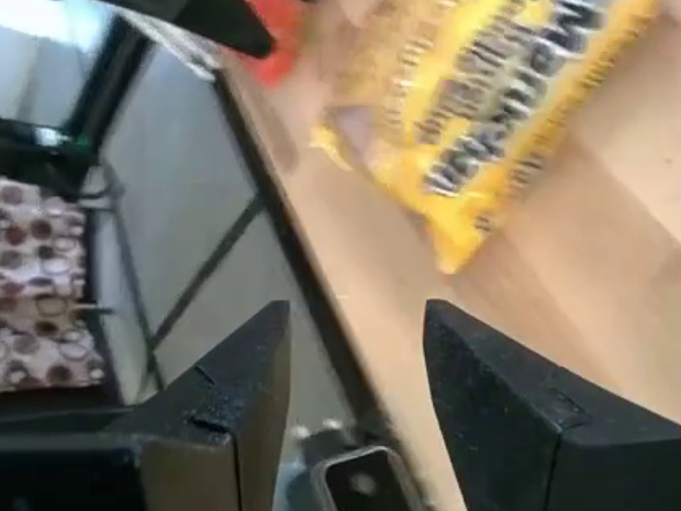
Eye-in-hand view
Which is the closer of the two, pixel (524, 502) or pixel (86, 472)?
(a) pixel (524, 502)
(b) pixel (86, 472)
Answer: b
How far from the camera would you say pixel (401, 296) is?
(a) 25cm
(b) 42cm
Answer: a
Which is closer to where the photo was taken from, pixel (247, 339) or pixel (188, 336)?
(a) pixel (247, 339)
(b) pixel (188, 336)
Answer: a
How far away from the viewer does pixel (419, 464) sit?
(a) 14cm
(b) 24cm
Answer: b
Estimate how far from the lens pixel (240, 25) is.
(a) 18cm
(b) 35cm
Answer: a
Can you estimate how far pixel (240, 25) is from pixel (419, 464)?
(a) 33cm
(b) 12cm
(c) 20cm
Answer: c
